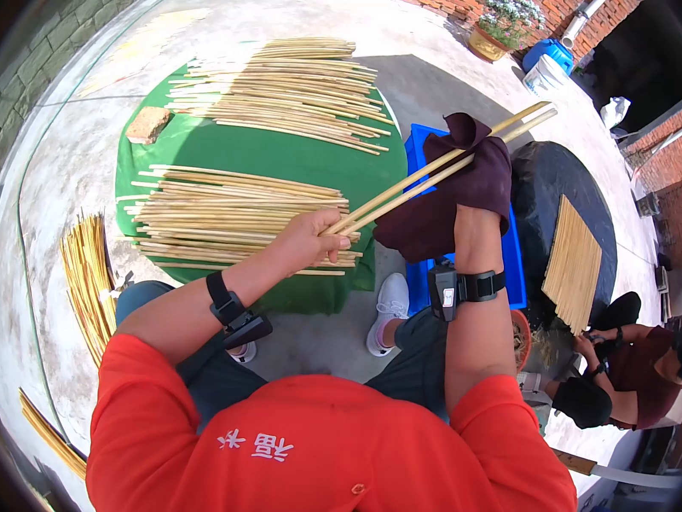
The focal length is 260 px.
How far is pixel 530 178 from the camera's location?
31.29 inches

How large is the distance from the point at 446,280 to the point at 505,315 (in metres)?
0.10

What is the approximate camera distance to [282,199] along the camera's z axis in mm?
584

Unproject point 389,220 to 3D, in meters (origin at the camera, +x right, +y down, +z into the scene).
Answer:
(0.095, -0.069, 0.503)

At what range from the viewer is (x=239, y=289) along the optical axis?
0.29 metres

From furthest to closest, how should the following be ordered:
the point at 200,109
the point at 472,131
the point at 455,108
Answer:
the point at 455,108 > the point at 200,109 > the point at 472,131

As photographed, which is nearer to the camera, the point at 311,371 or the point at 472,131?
the point at 472,131

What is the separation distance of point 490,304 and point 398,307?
468 millimetres

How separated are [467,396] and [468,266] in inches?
6.51

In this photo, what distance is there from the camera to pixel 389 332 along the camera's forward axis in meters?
0.69

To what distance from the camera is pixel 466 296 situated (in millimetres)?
298

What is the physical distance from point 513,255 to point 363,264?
544 mm

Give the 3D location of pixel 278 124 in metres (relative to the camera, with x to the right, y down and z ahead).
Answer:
(-0.174, -0.353, 0.632)

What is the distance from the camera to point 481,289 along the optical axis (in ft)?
0.93

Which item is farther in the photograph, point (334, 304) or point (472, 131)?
point (334, 304)

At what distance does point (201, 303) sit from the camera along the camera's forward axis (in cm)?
26.6

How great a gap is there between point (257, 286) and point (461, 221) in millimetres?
264

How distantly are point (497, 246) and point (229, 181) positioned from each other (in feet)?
1.85

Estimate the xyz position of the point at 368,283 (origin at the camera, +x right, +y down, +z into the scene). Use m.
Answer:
(0.084, 0.083, 0.802)

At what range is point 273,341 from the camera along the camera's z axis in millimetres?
725

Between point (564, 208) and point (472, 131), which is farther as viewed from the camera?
point (564, 208)

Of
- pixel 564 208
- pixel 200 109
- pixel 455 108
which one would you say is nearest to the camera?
pixel 200 109

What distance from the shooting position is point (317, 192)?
0.61 m
